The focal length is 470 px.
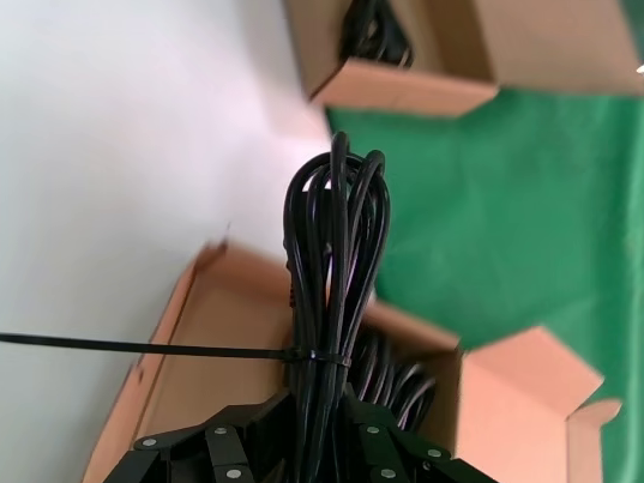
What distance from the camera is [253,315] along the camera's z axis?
0.310 metres

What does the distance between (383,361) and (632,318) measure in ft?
1.155

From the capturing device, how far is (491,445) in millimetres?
329

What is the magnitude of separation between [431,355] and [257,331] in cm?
12.5

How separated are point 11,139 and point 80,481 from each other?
0.194m

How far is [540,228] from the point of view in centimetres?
48.7

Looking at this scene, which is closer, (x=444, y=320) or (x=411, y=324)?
(x=411, y=324)

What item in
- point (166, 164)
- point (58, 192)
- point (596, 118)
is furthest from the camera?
point (596, 118)

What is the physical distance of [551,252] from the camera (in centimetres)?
48.6

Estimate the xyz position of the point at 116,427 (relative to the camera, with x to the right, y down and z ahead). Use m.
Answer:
(-0.107, 0.097, 0.241)

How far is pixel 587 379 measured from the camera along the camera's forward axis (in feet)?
1.288

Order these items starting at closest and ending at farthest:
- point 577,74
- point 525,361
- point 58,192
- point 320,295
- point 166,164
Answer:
point 320,295 < point 58,192 < point 166,164 < point 525,361 < point 577,74

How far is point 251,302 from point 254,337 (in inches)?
0.90

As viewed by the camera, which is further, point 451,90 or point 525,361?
point 451,90

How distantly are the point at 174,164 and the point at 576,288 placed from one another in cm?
41.4

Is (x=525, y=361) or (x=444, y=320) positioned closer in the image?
(x=525, y=361)

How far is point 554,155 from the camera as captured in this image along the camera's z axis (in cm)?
53.7

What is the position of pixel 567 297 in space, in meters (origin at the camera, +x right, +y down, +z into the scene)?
(0.246, 0.057, 0.480)

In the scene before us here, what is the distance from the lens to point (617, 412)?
0.456m

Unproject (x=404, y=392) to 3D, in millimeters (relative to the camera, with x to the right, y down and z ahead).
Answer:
(55, 101, 318)

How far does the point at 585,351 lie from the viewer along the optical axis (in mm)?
471

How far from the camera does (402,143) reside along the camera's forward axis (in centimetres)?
41.8

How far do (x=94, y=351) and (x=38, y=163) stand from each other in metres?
0.115
